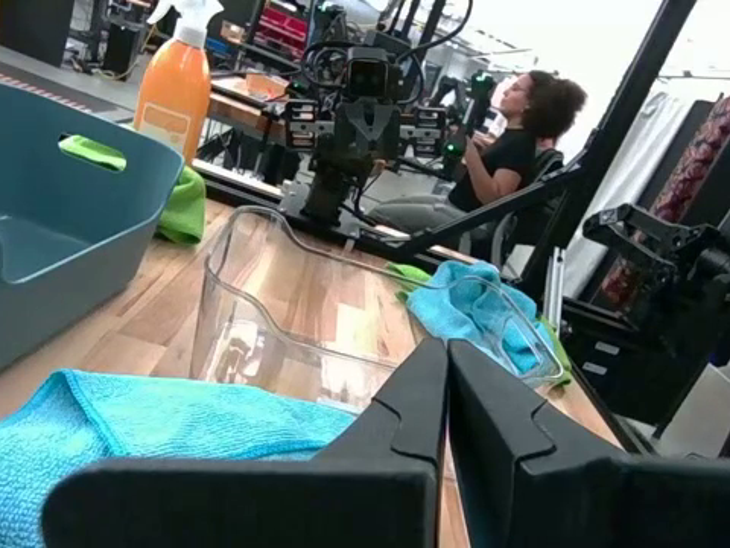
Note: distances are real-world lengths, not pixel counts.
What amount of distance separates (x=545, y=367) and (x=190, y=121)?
1.683ft

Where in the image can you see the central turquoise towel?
(113, 434)

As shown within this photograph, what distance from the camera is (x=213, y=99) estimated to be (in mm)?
1653

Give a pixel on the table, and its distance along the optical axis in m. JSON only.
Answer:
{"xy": [166, 317], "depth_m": 0.436}

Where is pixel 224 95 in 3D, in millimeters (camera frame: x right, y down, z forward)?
(-493, -632, 1785)

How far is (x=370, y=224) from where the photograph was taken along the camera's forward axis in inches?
31.43

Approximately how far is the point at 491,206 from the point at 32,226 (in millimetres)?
577

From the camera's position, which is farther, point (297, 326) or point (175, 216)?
point (175, 216)

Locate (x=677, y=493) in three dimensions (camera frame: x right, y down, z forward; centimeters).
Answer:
(2.2, 1.6, 3.3)

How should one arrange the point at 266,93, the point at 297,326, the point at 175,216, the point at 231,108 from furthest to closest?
1. the point at 266,93
2. the point at 231,108
3. the point at 175,216
4. the point at 297,326

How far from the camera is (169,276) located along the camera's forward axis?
19.65 inches

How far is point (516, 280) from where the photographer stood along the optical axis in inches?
31.25

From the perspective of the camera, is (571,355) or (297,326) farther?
(571,355)

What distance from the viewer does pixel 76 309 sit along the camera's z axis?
37.2cm

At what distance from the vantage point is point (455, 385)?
0.283 feet

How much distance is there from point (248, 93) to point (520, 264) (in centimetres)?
141.8

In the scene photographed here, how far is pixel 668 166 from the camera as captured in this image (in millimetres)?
2985

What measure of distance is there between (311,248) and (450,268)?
0.639 feet

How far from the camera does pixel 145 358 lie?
38.0cm
